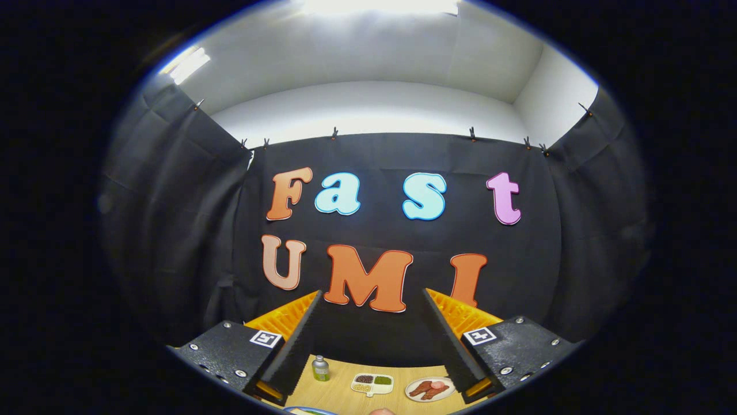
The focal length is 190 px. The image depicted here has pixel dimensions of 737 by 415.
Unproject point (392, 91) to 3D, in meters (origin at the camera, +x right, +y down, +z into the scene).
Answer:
(0.222, -1.645, 1.737)

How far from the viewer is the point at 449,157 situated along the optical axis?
861 mm

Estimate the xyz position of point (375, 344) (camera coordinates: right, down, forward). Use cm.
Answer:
(0.8, 65.8, 64.6)

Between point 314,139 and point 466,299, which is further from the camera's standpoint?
point 314,139

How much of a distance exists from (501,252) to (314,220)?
2.865 ft

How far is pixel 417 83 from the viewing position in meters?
1.776

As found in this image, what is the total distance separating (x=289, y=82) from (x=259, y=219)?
2283 mm

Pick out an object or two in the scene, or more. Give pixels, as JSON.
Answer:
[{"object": "small bottle", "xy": [320, 369]}, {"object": "wooden table", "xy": [339, 395]}, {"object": "small white divided tray", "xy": [372, 383]}, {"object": "white plate", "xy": [429, 389]}]

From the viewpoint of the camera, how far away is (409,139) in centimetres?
94.2

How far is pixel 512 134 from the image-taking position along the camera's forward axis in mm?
1471

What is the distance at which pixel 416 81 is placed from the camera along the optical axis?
1.779m

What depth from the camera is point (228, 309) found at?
2.560 feet

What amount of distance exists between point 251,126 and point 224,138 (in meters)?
1.176

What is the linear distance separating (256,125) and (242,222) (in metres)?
1.588

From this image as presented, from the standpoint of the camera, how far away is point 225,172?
3.109 feet

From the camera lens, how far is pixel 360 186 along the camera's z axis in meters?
0.863

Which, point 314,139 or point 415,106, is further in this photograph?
point 415,106
